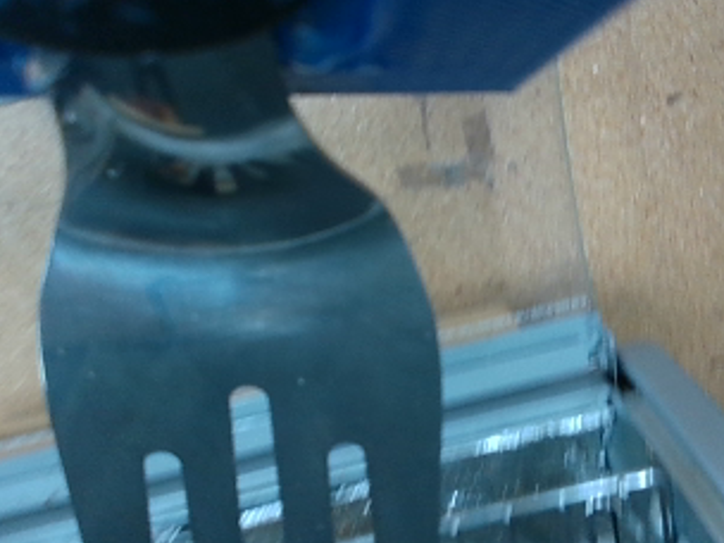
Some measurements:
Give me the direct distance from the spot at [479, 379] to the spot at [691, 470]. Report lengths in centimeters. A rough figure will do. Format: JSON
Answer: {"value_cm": 8}
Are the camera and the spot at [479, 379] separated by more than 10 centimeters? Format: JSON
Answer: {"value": true}
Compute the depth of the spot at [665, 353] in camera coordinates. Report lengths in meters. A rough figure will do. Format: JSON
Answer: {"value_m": 0.28}
